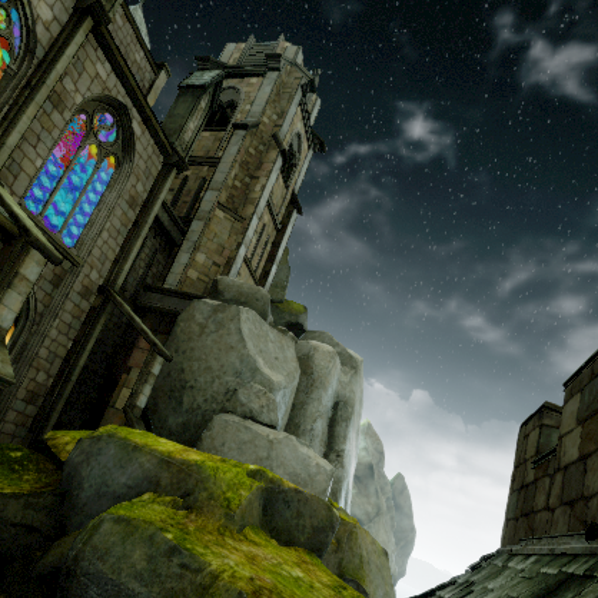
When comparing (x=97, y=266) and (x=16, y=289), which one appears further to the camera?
(x=97, y=266)

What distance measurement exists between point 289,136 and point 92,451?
2080 cm

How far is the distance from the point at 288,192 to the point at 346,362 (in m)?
10.0

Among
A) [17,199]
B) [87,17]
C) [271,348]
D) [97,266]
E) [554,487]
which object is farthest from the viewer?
[271,348]

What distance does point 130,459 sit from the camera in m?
8.07

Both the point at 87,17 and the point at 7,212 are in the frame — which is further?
the point at 87,17

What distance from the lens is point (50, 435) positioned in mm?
11180

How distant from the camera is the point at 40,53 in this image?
12267mm

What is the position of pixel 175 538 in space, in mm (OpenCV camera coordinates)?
(-1689, 3249, 5783)

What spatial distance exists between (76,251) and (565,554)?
15.2 m

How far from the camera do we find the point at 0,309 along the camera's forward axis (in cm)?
846

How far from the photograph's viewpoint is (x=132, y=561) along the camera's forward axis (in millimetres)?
5546

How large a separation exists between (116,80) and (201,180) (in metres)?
7.29

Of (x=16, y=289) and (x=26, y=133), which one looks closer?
(x=16, y=289)

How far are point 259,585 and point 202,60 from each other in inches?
1053

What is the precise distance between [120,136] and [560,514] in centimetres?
1658

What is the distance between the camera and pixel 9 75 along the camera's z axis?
1157 centimetres

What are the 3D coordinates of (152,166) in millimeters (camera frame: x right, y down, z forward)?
(-5815, -5119, 17664)

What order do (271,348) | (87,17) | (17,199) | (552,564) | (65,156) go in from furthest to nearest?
(65,156), (271,348), (87,17), (17,199), (552,564)

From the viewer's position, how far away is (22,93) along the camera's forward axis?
38.4 feet

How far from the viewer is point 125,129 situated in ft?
53.3

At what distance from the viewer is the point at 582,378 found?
5.32 meters

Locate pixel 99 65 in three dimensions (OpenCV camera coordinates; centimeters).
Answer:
(-639, -736, 1436)
